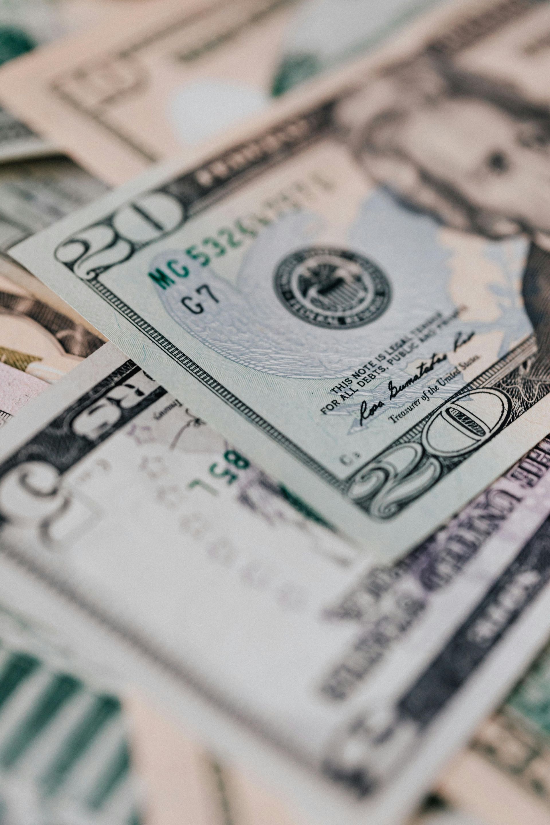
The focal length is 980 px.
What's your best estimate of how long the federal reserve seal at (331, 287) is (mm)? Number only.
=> 16
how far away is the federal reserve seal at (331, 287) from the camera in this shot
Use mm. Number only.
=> 131
